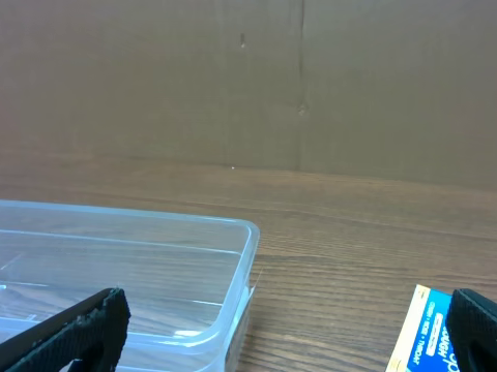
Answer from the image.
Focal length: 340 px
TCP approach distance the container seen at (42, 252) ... 0.210 m
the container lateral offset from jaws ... left: 0.249 m
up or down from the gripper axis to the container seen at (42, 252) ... down
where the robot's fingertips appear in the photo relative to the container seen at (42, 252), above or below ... below
